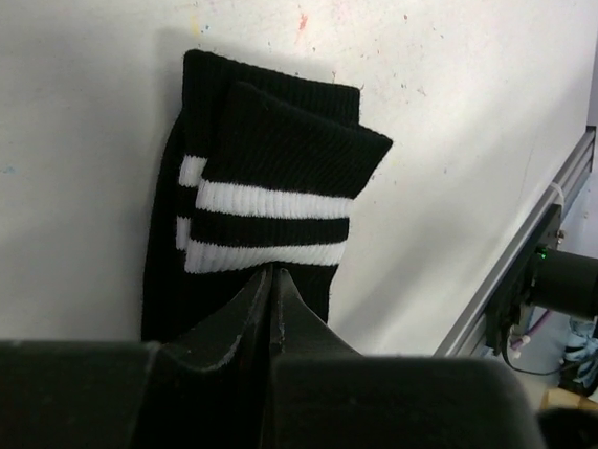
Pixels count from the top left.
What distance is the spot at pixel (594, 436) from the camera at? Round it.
15 centimeters.
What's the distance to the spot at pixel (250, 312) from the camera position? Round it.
10 centimeters.
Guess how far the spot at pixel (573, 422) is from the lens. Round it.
15 centimeters.
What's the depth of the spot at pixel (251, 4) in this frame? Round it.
13 centimeters.
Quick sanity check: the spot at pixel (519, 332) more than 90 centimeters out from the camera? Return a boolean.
False
